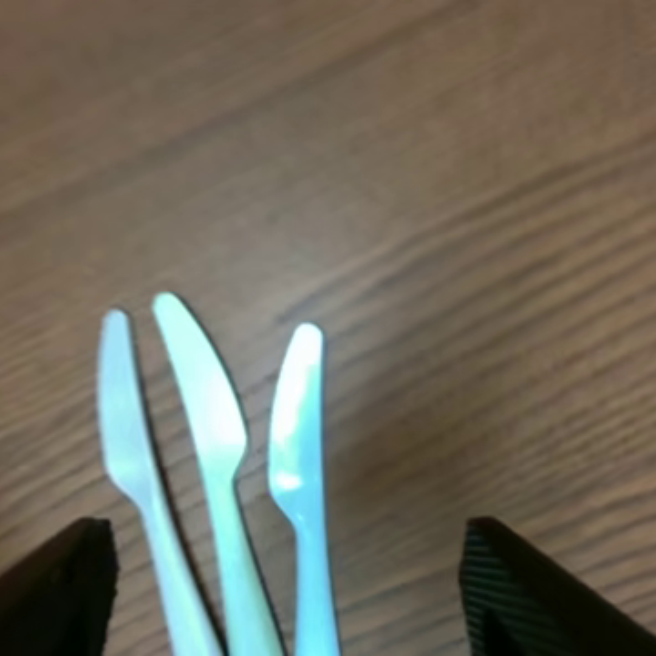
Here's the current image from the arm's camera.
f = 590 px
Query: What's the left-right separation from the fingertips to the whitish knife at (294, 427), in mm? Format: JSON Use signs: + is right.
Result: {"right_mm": 5}
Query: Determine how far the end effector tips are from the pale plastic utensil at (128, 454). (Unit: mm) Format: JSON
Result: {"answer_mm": 166}
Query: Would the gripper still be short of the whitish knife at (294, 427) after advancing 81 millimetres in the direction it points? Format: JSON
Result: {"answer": true}
